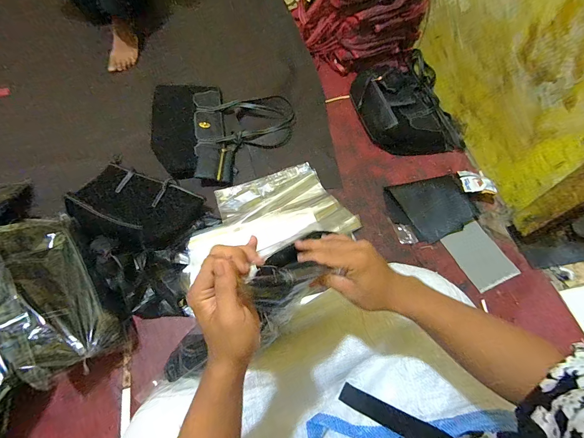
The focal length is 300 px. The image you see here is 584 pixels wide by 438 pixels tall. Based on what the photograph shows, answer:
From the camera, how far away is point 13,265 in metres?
0.655

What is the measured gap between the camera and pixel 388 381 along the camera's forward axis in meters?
0.510

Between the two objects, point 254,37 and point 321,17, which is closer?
point 321,17

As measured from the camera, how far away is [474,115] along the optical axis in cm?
95.7

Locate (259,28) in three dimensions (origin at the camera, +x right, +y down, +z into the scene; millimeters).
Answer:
(-147, -871, 1352)

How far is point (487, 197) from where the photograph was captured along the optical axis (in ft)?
2.973

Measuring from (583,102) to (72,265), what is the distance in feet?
3.951

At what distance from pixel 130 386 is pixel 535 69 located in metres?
1.220

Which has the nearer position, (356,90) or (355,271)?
(355,271)

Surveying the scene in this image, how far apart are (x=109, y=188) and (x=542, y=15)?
47.04 inches

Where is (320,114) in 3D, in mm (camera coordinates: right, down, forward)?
(104, -378, 1067)

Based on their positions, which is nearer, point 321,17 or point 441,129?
point 441,129

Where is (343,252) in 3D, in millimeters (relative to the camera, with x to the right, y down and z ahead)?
(61, 41, 354)

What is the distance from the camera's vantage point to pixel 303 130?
1.039 metres

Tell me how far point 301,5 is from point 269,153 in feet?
2.625

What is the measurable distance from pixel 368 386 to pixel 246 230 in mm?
464

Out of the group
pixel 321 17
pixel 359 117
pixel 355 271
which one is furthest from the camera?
pixel 321 17

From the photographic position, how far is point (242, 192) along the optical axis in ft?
3.025

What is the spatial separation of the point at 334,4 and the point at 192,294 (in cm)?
124.7

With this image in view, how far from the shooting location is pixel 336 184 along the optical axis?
37.04 inches

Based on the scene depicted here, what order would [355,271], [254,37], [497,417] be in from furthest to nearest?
[254,37]
[497,417]
[355,271]

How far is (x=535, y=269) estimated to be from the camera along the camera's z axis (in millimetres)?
815

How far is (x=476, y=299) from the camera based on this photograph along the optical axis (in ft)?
2.536
